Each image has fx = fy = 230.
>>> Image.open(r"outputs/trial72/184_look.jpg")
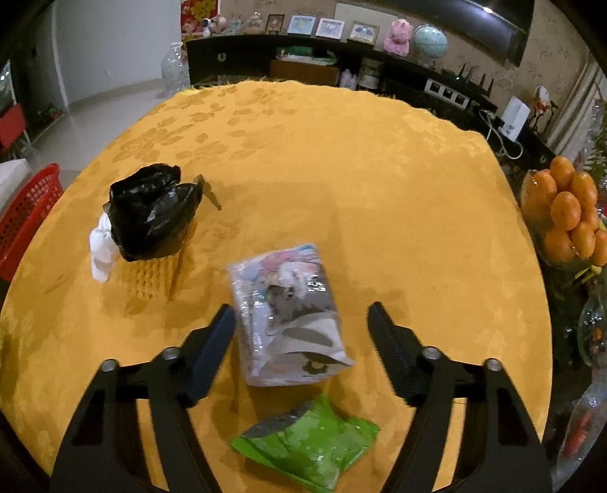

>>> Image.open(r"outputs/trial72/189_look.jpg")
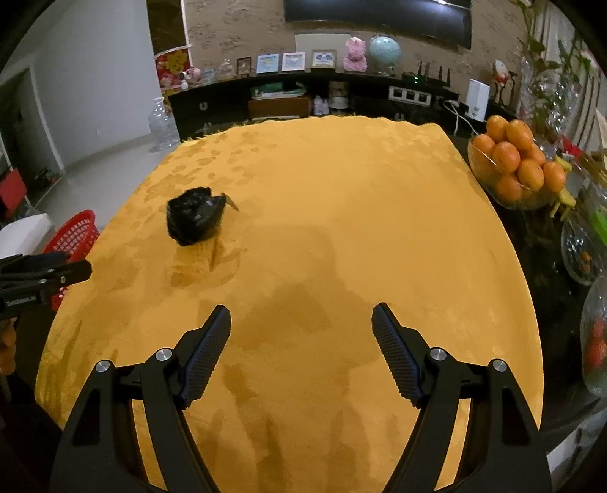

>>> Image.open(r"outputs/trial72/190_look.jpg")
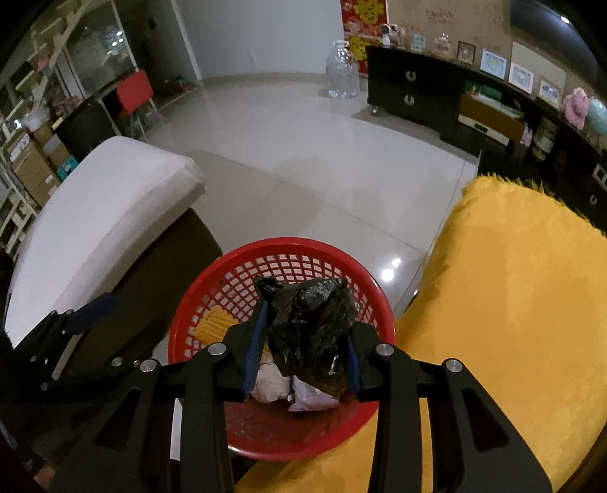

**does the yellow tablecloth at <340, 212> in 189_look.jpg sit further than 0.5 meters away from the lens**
no

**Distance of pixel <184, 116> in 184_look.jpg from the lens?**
0.263 meters

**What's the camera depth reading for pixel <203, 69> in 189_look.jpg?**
1.046 meters

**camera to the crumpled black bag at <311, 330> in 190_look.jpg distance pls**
0.090 meters

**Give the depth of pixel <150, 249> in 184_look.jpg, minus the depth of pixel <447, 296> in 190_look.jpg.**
-0.082 meters

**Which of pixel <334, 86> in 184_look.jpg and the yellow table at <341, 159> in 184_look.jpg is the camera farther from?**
pixel <334, 86> in 184_look.jpg

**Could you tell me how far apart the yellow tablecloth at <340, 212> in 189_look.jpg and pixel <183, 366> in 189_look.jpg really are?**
0.230 meters

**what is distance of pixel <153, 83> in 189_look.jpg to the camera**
1.296 meters

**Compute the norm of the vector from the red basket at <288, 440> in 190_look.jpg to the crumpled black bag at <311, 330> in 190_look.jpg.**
0.138 meters

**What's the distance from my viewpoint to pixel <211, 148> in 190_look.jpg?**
1.237 meters

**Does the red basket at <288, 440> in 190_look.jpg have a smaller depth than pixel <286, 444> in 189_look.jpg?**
no

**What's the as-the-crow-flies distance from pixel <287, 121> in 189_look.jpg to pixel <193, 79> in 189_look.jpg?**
1.159 meters

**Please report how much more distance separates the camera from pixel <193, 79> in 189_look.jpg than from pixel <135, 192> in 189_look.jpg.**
0.728 meters

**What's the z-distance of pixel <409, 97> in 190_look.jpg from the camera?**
0.899 meters

